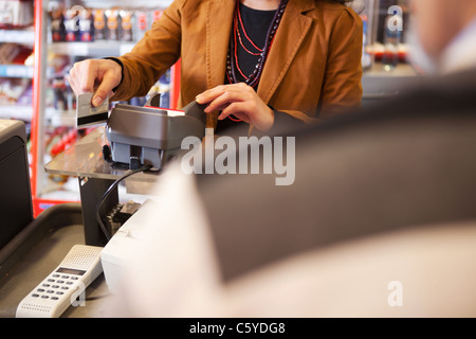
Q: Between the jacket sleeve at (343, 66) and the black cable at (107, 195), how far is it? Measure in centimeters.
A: 79
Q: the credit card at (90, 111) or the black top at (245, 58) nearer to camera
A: credit card
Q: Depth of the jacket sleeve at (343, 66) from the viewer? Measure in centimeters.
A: 221
